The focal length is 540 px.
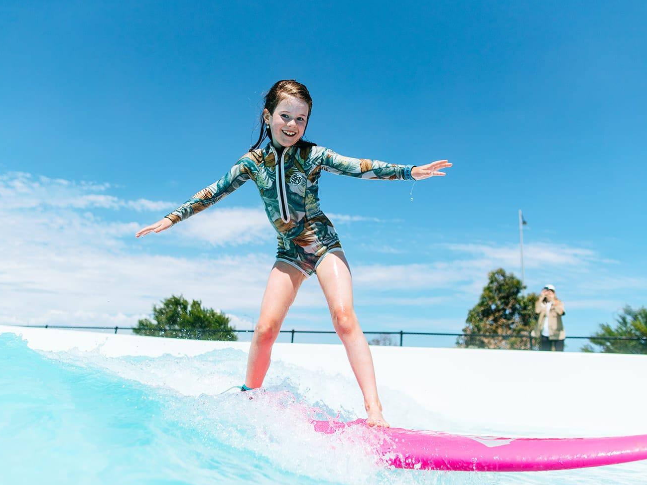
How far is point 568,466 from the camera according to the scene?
7.69 ft

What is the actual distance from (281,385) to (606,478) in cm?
234

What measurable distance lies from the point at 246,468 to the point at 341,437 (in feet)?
1.60

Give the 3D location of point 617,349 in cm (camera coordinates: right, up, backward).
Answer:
(495, -181, -912)

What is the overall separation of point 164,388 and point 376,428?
54.2 inches

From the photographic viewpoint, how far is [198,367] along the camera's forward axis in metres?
5.90

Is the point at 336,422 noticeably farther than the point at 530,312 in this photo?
No

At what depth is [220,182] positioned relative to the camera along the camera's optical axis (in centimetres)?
346

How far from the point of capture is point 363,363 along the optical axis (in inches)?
115

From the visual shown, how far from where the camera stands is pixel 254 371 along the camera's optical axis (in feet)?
10.7

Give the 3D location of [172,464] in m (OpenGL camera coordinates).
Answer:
(-0.59, -0.86, -2.06)

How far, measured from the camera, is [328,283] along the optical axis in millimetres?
3125

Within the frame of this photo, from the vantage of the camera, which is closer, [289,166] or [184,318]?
[289,166]

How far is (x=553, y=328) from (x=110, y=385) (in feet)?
27.2

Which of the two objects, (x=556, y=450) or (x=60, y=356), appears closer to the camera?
(x=556, y=450)

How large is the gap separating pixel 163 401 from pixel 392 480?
1.22 meters

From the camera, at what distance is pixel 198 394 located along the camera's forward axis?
505 cm

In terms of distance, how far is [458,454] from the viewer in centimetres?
242

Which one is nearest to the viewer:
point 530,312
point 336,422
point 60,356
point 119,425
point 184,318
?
point 119,425

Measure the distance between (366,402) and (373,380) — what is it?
0.13m

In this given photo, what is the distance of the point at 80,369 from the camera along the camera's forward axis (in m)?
3.40

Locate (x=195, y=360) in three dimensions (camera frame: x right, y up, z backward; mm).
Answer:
(-1576, -1453, -6586)

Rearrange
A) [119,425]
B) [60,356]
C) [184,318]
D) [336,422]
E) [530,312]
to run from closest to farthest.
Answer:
[119,425], [336,422], [60,356], [530,312], [184,318]
